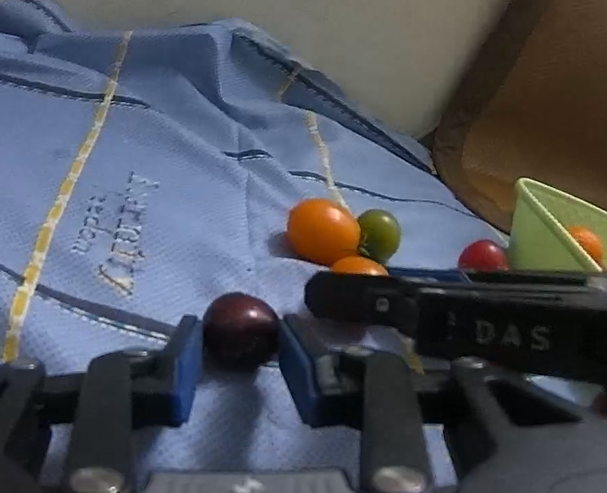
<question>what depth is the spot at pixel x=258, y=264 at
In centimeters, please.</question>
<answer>21.9</answer>
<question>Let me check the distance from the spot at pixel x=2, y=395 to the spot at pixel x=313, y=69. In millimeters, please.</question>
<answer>377</answer>
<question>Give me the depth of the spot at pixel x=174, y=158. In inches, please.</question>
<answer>10.4</answer>
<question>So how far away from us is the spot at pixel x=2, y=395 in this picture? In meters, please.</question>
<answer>0.076</answer>
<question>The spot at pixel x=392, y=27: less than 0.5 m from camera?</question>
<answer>yes</answer>
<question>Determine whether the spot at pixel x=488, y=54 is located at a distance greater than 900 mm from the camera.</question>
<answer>no</answer>
